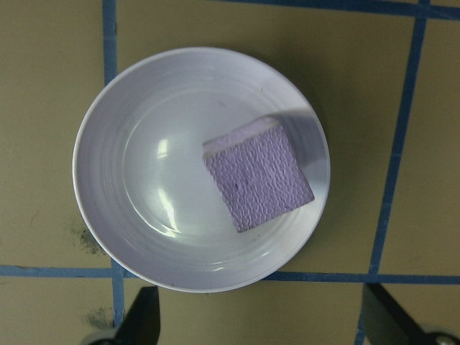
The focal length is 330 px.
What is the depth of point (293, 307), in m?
0.324
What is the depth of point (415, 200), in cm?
30.2
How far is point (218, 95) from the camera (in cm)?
26.4
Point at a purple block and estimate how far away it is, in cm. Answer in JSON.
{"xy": [251, 163], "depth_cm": 22.0}
